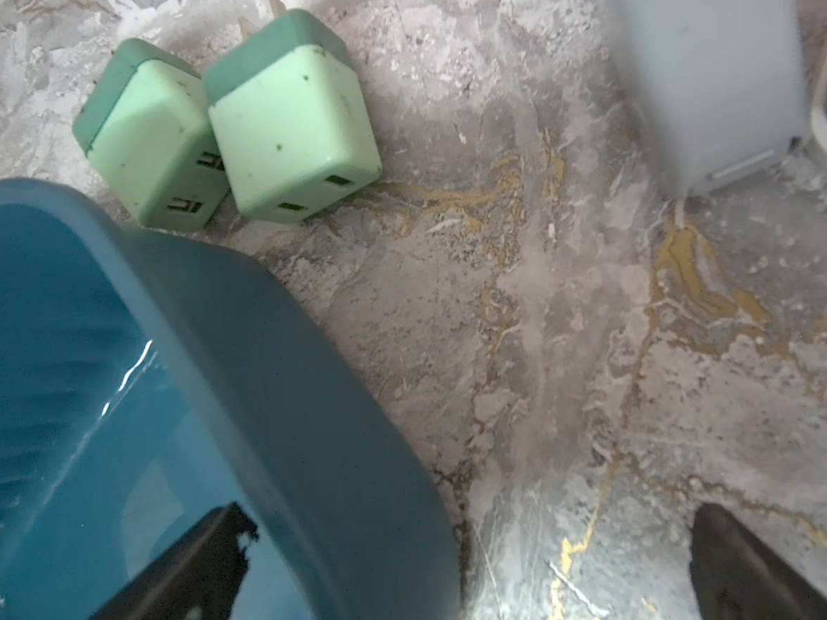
Query: If the gripper's shell got scuffed by the mint green plug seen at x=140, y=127, which side, right or left in the camera's view, would the scuff least likely be on?
Result: right
Query: If the mint green plug were slid straight up to the top edge of the photo, would it still be in the right half?
Result: no
